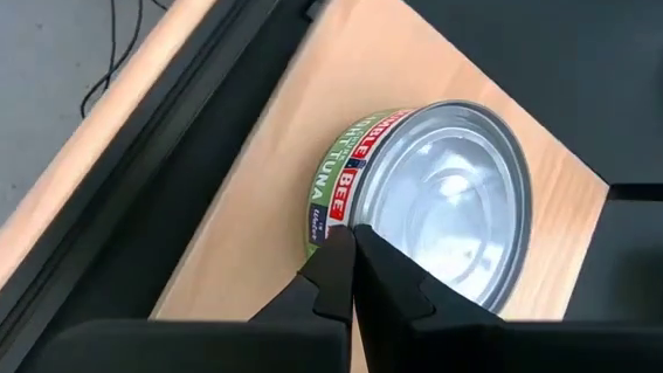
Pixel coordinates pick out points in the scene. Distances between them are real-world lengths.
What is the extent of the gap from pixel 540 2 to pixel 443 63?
152 mm

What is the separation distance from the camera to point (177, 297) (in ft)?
0.417

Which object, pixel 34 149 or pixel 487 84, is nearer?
pixel 487 84

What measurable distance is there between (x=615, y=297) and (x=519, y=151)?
25.2cm

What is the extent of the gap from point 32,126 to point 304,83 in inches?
38.27

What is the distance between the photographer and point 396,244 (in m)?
0.127

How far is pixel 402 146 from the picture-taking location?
0.121 m

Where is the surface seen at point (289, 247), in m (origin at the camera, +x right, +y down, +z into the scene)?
(-0.016, 0.023, 0.143)

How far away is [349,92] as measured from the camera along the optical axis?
5.94 inches

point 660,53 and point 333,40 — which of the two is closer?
point 333,40

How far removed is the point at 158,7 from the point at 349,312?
1089 millimetres

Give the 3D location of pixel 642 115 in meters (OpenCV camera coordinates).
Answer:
(0.259, -0.060, 0.321)

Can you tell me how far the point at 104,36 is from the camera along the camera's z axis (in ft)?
2.922

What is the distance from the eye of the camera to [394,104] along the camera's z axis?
160mm

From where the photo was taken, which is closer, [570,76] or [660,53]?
[570,76]

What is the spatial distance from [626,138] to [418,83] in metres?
0.250

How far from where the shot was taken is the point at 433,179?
134 mm

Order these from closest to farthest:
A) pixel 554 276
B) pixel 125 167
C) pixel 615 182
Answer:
pixel 125 167
pixel 554 276
pixel 615 182

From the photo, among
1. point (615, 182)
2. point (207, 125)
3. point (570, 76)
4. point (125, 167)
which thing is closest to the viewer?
point (125, 167)

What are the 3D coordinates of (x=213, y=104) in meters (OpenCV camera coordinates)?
(-0.053, -0.037, 0.169)

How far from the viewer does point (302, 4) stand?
0.183 meters

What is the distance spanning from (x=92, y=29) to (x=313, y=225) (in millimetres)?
1022

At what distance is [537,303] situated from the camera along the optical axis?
204mm
